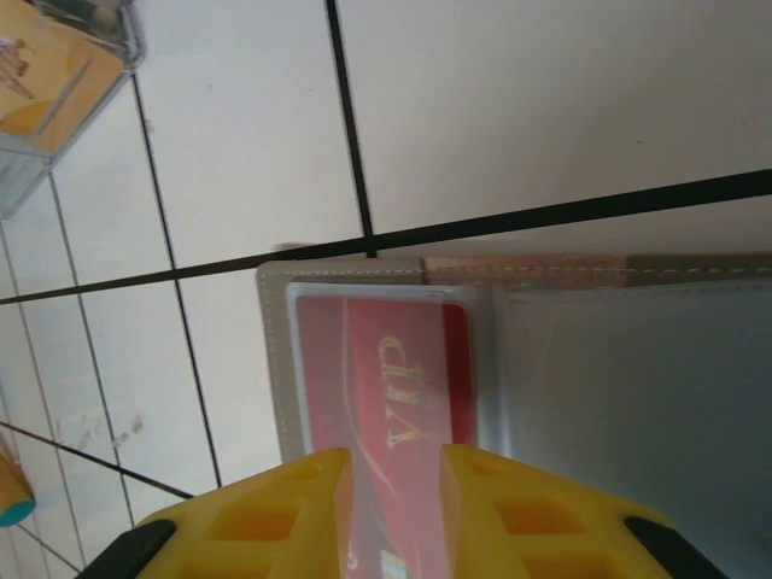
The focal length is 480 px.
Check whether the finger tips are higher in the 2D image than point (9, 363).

No.

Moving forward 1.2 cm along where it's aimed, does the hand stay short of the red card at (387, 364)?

Yes.

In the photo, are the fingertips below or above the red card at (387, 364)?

Below.

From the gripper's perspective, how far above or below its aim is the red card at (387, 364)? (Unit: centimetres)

0.5 up

